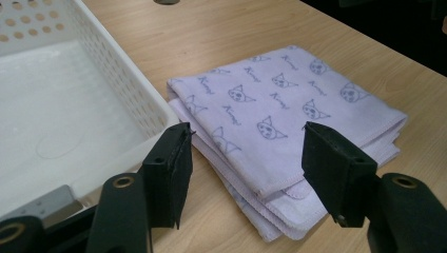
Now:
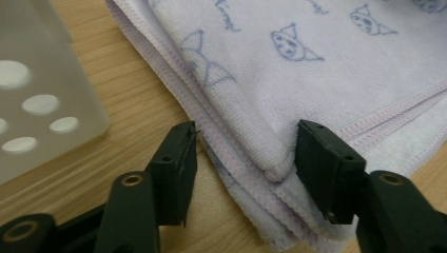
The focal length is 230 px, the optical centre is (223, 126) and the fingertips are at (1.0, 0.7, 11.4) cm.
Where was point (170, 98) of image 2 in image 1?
[209, 167]
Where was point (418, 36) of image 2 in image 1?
[343, 117]
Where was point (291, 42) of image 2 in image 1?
[268, 128]
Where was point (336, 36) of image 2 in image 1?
[294, 122]
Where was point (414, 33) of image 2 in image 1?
[341, 115]
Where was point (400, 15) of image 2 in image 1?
[332, 105]
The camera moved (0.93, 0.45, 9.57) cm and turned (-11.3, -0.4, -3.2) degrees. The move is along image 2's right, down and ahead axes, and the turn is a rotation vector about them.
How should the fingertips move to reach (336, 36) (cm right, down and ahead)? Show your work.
Same point in image 1: (294, 122)
Lens distortion: small
With the camera's turn undone = (294, 122) rotated by (11.3, 0.4, 3.2) degrees = (299, 80)
Disparity in y = 80 - 36 = 44 px
Pixels from centre = 80 - 126 = -46 px
Depth = (focal length * move down - pixels from centre * move ahead) / disparity = (230 * 0.45 - (-46) * 9.57) / 44 = (103.5 - (-440.22)) / 44 = 543.72 / 44 = 12.4 cm
Right of the camera = (x - centre x) * depth / focal length = (336 - 223) * 12.4 / 230 = 6.1 cm
Down from the camera = (y - centre y) * depth / focal length = (36 - 126) * 12.4 / 230 = -4.9 cm
Offset = (right, down, depth) - fingertips = (6.1, -4.9, 12.4) - (1.0, 0.7, 11.4) = (5.1, -5.6, 1.0) cm
Between the fingers? no
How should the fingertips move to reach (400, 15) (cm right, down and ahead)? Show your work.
Same point in image 1: (332, 105)
Lens distortion: small
With the camera's turn undone = (332, 105) rotated by (11.3, 0.4, 3.2) degrees = (340, 64)
Disparity in x = 340 - 400 = -60 px
Pixels from centre = 340 - 223 = 117 px
Depth = (focal length * move right - pixels from centre * move ahead) / disparity = (230 * 0.93 - 117 * 9.57) / (-60) = (213.9 - 1119.69) / (-60) = -905.79 / (-60) = 15.1 cm
Right of the camera = (x - centre x) * depth / focal length = (400 - 223) * 15.1 / 230 = 11.6 cm
Down from the camera = (y - centre y) * depth / focal length = (15 - 126) * 15.1 / 230 = -7.3 cm
Offset = (right, down, depth) - fingertips = (11.6, -7.3, 15.1) - (1.0, 0.7, 11.4) = (10.6, -8.0, 3.7) cm
Between the fingers? no
